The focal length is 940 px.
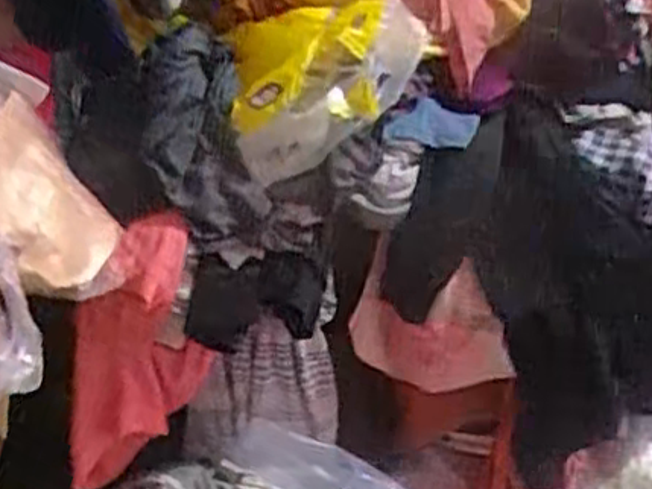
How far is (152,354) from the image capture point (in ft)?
3.371

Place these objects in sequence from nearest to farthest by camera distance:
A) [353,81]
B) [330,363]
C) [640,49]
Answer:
1. [353,81]
2. [330,363]
3. [640,49]

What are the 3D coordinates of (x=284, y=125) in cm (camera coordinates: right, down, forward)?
(-4.4, -12.9, 101.3)

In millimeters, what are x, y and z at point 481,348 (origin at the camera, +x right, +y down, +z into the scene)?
(183, 123, 1108)

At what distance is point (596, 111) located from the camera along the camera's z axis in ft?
3.808

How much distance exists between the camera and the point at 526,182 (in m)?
1.122

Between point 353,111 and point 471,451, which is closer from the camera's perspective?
point 353,111

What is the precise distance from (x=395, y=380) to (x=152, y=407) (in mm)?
300

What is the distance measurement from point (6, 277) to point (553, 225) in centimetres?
68.1

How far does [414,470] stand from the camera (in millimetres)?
1252

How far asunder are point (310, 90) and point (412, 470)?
53.9cm

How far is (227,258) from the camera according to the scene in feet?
3.323

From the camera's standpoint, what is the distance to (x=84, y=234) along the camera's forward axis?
36.47 inches

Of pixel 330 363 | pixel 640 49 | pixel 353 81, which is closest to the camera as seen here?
pixel 353 81

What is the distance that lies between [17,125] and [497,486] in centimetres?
75.0

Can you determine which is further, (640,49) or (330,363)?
(640,49)

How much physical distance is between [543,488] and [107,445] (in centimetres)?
55.1

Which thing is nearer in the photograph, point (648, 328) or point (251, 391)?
point (251, 391)

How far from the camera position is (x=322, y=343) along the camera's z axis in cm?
113.3

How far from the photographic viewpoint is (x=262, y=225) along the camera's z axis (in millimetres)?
1023

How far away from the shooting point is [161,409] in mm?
1086

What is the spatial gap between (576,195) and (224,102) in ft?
1.431

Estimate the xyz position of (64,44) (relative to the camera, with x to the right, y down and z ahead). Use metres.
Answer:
(-0.282, -0.216, 1.009)
